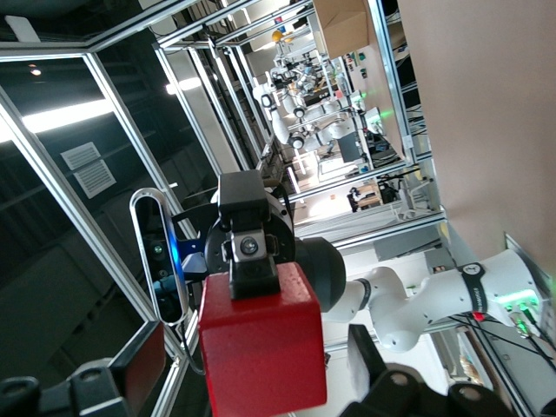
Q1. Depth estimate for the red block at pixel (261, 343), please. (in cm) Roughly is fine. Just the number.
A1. 17

